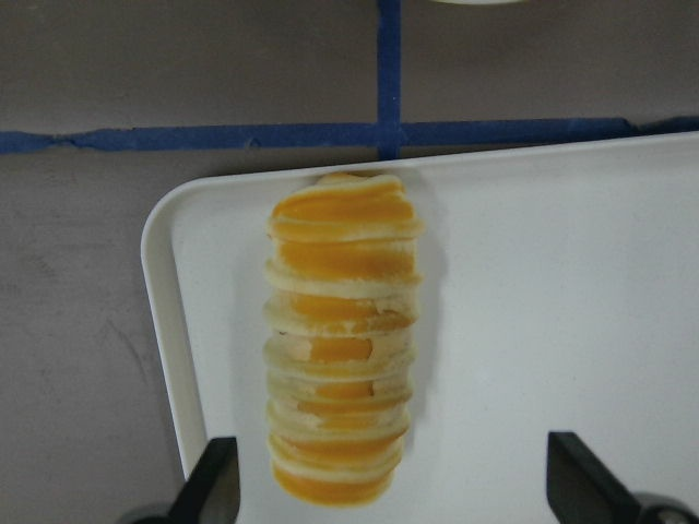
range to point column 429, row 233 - 23.3 centimeters
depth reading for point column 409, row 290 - 20.7 centimeters
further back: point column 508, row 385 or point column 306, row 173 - point column 508, row 385
